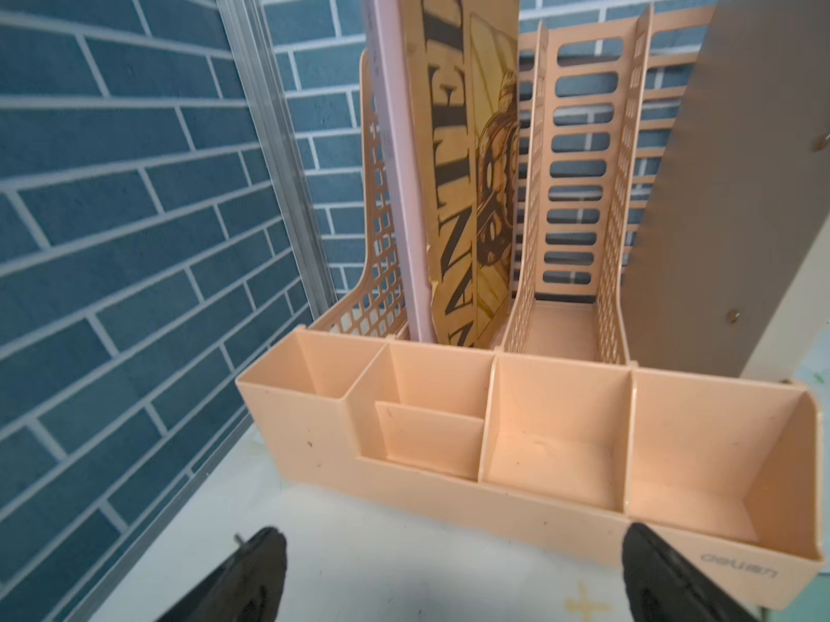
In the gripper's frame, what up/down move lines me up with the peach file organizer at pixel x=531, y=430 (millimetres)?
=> Down by 86 millimetres.
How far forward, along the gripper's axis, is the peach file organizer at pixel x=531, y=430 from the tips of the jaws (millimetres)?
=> ~126 millimetres.
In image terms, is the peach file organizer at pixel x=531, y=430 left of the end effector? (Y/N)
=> N.
